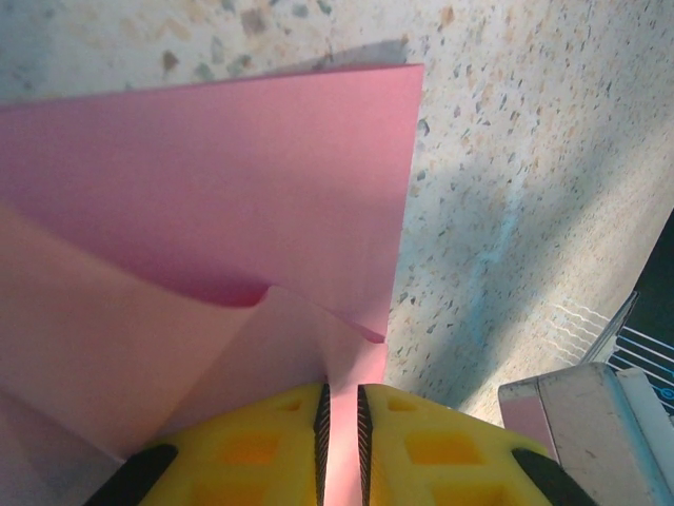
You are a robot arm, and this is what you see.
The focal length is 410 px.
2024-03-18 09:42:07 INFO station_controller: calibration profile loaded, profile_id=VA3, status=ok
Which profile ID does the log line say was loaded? The log line says the profile ID was VA3.
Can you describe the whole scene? A folded pink sheet lies on a pale, speckled surface, with the yellow fingers of a gripper reaching in from the bottom edge. At the lower right is a whitish, worn-looking boxy object, and beside it is something dark with white lines. Sunlight and shadow fall across the surface.
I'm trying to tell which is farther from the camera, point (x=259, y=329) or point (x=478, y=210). point (x=478, y=210)
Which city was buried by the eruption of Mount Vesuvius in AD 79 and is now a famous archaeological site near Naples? Pompeii was buried by the eruption of Mount Vesuvius in AD 79.
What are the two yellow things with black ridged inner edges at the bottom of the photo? Gripper fingers
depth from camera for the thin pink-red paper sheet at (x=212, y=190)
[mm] approximately 54mm
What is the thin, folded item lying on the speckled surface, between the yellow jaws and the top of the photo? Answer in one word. Paper
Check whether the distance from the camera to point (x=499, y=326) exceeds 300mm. no
